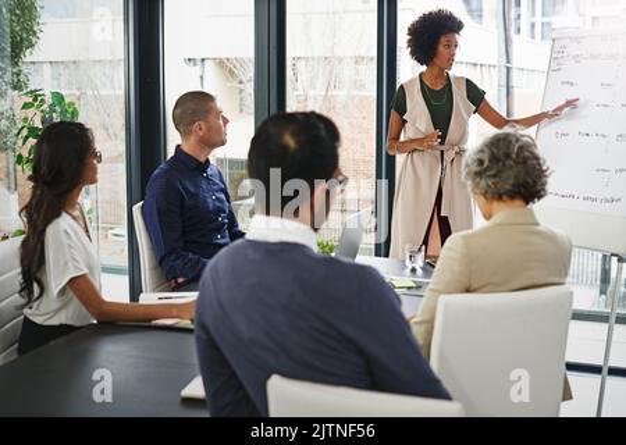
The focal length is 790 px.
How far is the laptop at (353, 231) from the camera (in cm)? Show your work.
Endpoints: (363, 209), (344, 259)
True size ≈ 19.2 cm
Apparent size = √((363 − 344)² + (259 − 209)²) = 53 px
Depth = focal length × true size / apparent size = 790 × 19.2 / 53 = 286.2 cm
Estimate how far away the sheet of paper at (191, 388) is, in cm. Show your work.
Endpoints: (180, 393), (205, 393)
True size ≈ 5.2 cm
Apparent size = 205 − 180 = 25 px
Depth = focal length × true size / apparent size = 790 × 5.2 / 25 = 164.3 cm
